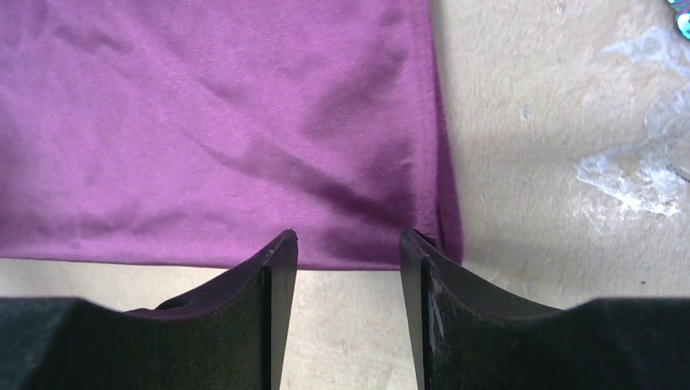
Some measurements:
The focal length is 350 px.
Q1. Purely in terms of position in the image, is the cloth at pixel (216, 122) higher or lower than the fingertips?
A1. Higher

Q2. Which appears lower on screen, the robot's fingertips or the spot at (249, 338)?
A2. The spot at (249, 338)

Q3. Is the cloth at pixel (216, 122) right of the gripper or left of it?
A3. Left

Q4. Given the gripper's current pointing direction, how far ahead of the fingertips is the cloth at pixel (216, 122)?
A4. Roughly 55 millimeters

